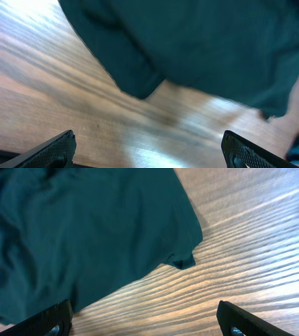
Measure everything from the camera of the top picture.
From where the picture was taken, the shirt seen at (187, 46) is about 0.24 meters away.
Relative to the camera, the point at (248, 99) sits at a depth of 0.30 meters.
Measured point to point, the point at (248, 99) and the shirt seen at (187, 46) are 0.18 meters apart.
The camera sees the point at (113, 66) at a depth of 0.21 meters.
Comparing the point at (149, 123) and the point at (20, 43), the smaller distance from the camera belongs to the point at (20, 43).
